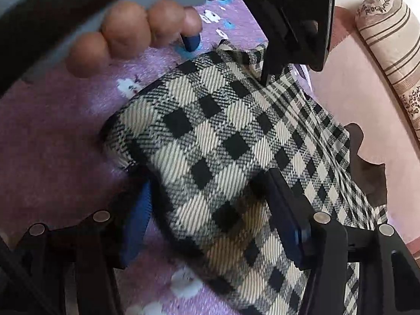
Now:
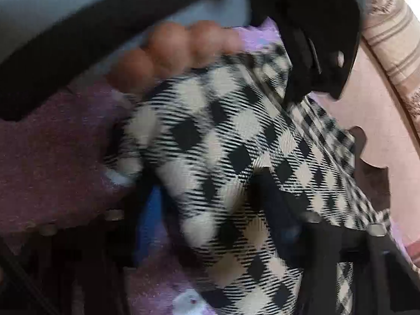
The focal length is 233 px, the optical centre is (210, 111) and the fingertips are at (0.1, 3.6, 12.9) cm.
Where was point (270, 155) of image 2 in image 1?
[268, 143]
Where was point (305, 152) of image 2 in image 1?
[298, 142]
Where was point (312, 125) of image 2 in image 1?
[307, 119]
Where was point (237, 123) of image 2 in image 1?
[230, 115]
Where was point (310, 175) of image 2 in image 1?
[303, 166]
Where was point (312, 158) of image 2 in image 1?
[305, 149]
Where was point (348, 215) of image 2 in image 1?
[340, 207]
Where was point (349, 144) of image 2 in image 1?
[345, 139]
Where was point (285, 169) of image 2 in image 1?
[282, 158]
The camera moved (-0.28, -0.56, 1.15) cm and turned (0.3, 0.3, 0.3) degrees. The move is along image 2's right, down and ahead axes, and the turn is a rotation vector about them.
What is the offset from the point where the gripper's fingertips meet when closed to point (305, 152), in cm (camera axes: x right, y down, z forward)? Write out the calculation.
In image 1: (298, 142)
Lens distortion: too large to triangulate
Estimated depth ≈ 14.7 cm
Right of the camera ≈ 6.4 cm
Down from the camera ≈ 2.8 cm
From the fingertips = (right, down, depth) - fingertips = (6.4, 2.8, 14.7) - (0.1, 3.6, 12.9) = (6.3, -0.8, 1.8) cm
If I closed now, would that point be between the fingertips? no
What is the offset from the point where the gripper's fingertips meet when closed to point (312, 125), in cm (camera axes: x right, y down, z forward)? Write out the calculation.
In image 1: (307, 119)
Lens distortion: small
With the camera's turn undone = (307, 119) rotated by (-0.3, -0.3, -0.3) degrees = (306, 120)
Shift in x = 306 - 312 = -6 px, too small to triangulate
Estimated depth ≈ 22.1 cm
Right of the camera ≈ 10.4 cm
Down from the camera ≈ 1.5 cm
From the fingertips = (right, down, depth) - fingertips = (10.4, 1.5, 22.1) - (0.1, 3.6, 12.9) = (10.3, -2.1, 9.2) cm
If I closed now, would that point be between the fingertips? no
